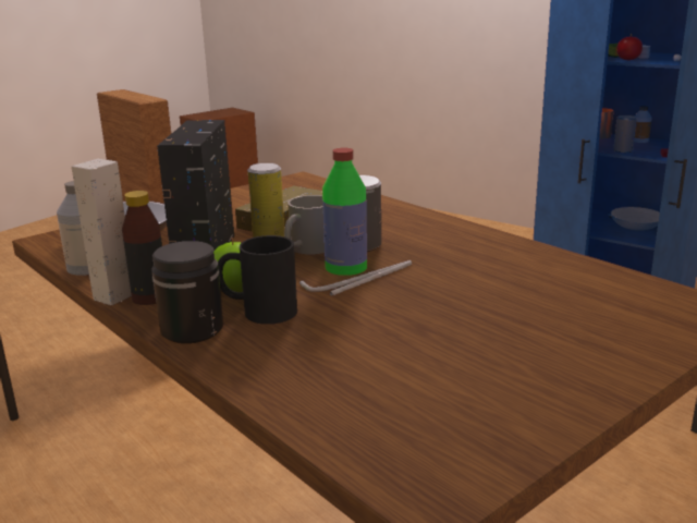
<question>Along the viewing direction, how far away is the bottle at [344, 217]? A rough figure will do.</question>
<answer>1074mm</answer>
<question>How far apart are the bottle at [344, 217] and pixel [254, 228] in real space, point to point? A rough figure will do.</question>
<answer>198mm</answer>
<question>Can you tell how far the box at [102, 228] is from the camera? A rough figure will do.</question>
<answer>990mm</answer>
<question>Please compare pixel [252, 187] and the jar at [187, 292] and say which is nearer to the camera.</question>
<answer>the jar at [187, 292]</answer>
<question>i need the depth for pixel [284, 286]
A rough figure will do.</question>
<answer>953mm</answer>
